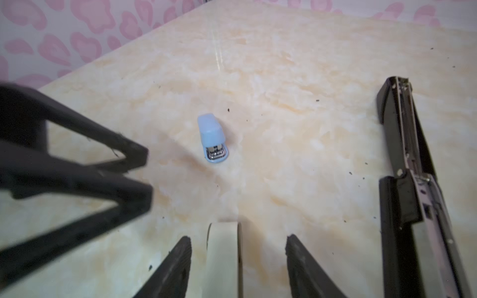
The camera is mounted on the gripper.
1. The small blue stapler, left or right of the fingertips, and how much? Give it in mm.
left by 23
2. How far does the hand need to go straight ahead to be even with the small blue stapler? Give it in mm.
100
